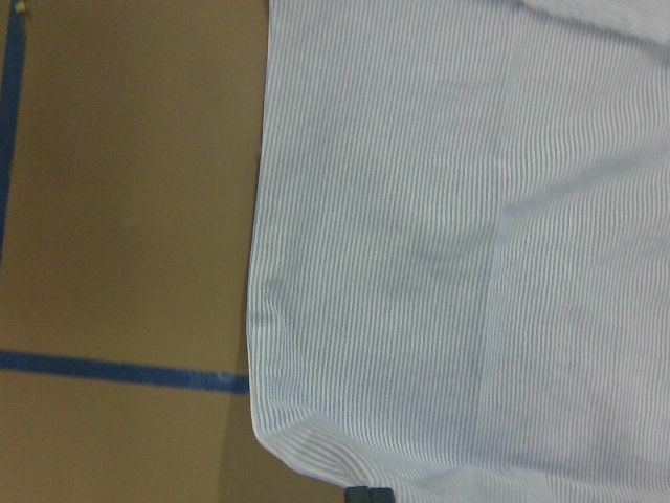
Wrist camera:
More than 10 centimetres between the camera and the spot at pixel [304, 422]? Return JSON.
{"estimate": true}

What's the range from the camera to the spot at pixel [593, 372] in cm? Return JSON.
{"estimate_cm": 26.9}

The spot at pixel [593, 372] is how far from the spot at pixel [177, 168] in cm? Return JSON.
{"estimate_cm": 25.0}

